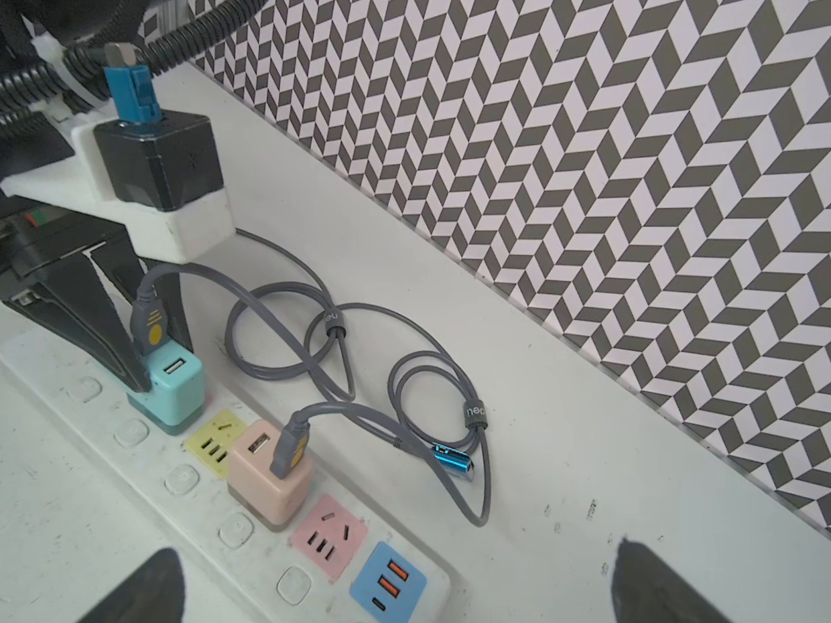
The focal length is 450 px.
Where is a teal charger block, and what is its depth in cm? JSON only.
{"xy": [171, 403], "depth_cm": 25.6}
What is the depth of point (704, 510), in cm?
42.0
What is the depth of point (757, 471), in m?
0.44
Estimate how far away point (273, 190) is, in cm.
57.3
